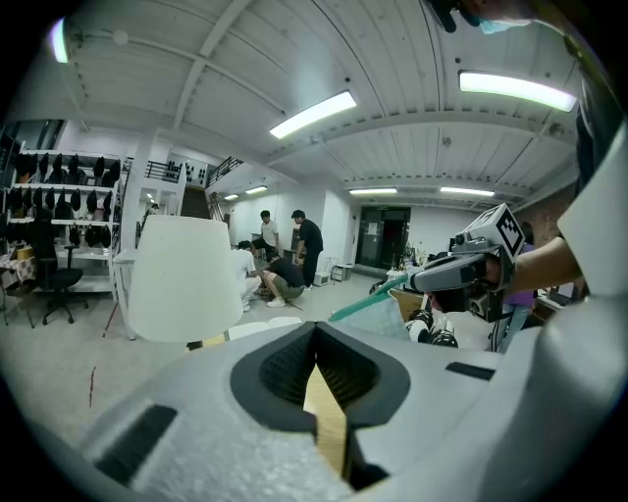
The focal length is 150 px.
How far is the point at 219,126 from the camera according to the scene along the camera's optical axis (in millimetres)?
1942

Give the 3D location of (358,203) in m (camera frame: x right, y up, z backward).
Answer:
(1.670, 1.790, -5.359)

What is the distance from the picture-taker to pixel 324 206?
370.7cm

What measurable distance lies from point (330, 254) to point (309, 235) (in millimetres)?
1426

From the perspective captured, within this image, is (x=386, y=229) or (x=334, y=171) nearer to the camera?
(x=334, y=171)

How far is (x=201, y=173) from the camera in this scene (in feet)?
23.082

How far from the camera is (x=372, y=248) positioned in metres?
5.495

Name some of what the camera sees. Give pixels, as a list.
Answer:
- pouch [379, 305]

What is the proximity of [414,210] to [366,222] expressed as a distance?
1841 millimetres

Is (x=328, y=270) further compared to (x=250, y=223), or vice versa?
(x=250, y=223)

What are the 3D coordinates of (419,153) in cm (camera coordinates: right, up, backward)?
(196.0, 182.0, -213.0)

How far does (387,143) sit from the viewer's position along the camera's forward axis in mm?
2129

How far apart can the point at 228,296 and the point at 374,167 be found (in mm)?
3829

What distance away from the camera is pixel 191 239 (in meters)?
0.171

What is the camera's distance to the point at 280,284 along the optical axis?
2.131m

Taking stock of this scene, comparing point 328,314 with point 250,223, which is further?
point 250,223

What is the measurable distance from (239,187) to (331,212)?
3867 mm

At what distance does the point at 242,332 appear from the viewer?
1.444 ft
